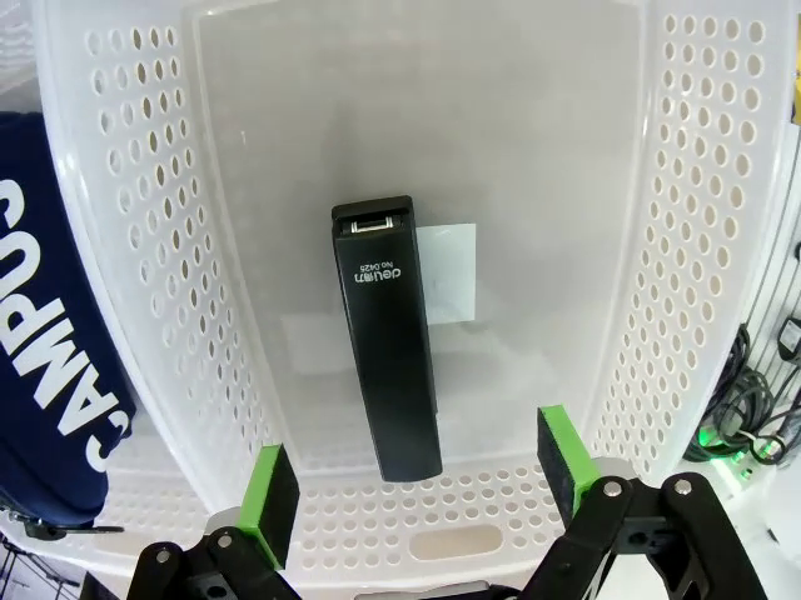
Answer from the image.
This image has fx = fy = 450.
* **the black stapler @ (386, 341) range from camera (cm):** 16.6
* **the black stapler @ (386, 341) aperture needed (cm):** 2.8
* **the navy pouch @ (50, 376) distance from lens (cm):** 16.0
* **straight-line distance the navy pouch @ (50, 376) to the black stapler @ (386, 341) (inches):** 6.1
